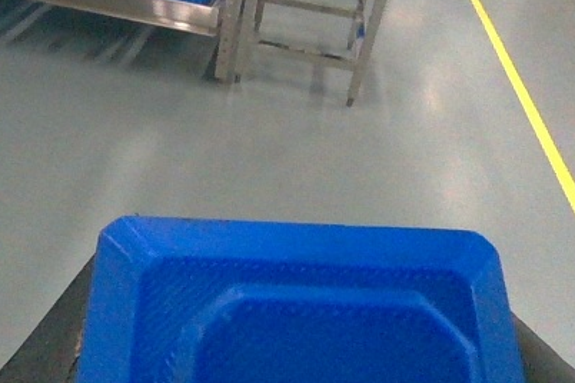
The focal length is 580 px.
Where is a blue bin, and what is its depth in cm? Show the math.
Location: (258, 337)
Edges: (85, 335), (514, 335)
Size in pixels = 514 - 85 = 429 px
True size ~ 4.9 cm
Distance = focal length * true size / size in pixels = 580 * 4.9 / 429 = 6.6 cm
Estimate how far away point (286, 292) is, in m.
0.063
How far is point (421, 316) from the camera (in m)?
0.064
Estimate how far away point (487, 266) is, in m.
0.068
